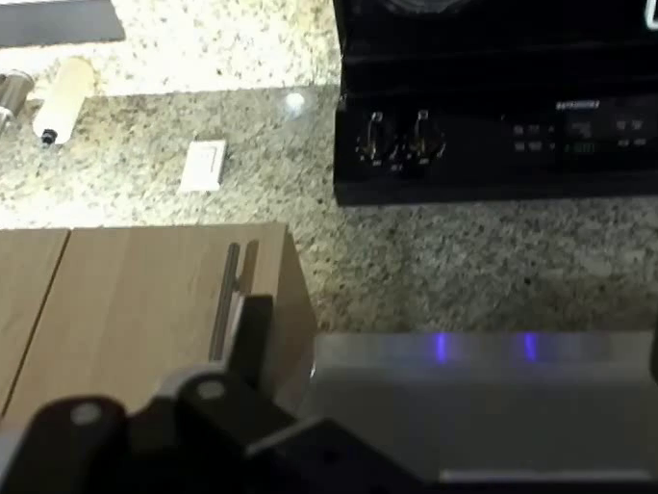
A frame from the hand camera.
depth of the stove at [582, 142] Approx. 1.080 m
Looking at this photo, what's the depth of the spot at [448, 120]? Approx. 1.135 m
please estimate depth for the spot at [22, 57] Approx. 1.342 m
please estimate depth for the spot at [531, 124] Approx. 1.108 m
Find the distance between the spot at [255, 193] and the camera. Approx. 1.209 m
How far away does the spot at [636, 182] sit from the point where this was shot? Approx. 1.058 m
